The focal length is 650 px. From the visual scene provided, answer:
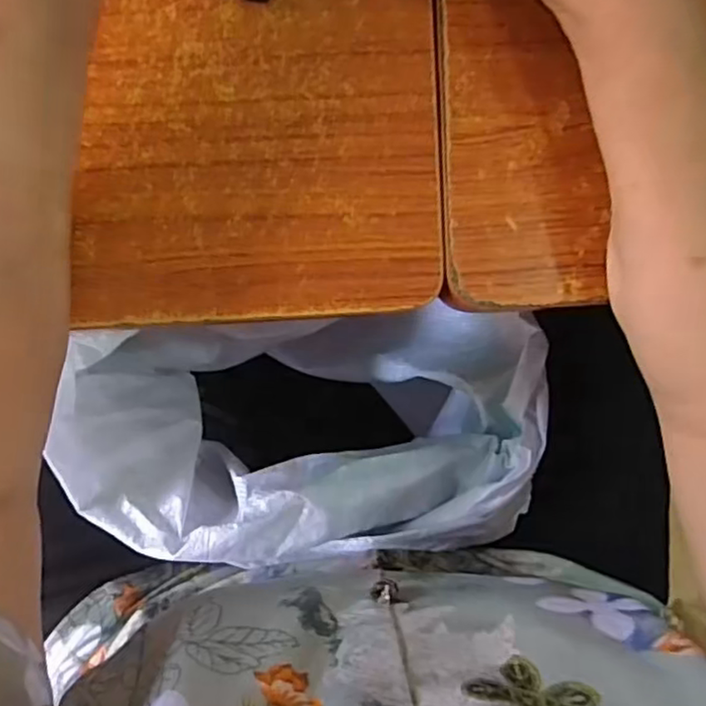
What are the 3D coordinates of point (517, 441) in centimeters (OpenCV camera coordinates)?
(9.8, 5.5, 40.3)

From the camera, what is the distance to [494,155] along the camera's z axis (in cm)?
32.3

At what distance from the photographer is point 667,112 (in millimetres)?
280

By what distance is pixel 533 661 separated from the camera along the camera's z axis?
0.25 metres

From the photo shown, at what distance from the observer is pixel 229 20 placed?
1.008ft

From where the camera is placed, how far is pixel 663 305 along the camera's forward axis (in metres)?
0.31

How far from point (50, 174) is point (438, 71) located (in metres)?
0.18

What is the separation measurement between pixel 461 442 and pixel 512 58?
0.21 meters

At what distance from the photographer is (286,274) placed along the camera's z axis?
31.1 cm

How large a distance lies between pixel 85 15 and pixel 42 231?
0.270 ft

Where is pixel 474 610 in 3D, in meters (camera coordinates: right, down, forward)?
(0.052, 0.113, 0.282)

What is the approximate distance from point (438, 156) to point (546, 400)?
6.90 inches

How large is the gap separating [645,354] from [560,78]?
13.8 cm

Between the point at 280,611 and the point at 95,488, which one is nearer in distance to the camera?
the point at 280,611

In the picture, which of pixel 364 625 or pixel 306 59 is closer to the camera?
pixel 364 625

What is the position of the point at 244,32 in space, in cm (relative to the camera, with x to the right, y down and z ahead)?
(-5.2, -14.7, 30.8)

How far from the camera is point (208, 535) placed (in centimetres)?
37.9

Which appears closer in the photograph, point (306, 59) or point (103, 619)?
point (306, 59)

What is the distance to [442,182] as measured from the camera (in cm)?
32.1

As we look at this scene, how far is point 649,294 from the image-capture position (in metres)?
0.31

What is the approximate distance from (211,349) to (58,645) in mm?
261

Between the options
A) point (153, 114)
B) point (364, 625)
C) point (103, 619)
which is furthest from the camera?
point (103, 619)

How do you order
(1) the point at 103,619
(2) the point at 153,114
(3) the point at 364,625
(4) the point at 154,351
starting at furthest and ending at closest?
(4) the point at 154,351 → (1) the point at 103,619 → (2) the point at 153,114 → (3) the point at 364,625
